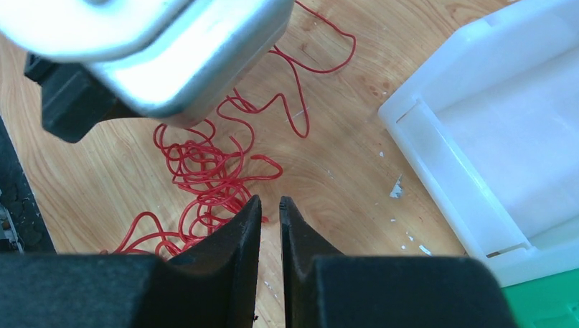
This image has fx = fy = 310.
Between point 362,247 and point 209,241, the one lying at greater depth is point 362,247.
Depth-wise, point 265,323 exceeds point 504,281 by 39 mm.
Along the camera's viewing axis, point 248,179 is 228 mm out.
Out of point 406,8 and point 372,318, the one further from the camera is point 406,8.
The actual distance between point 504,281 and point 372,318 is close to 166 mm.
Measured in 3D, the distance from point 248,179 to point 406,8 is 199 mm.
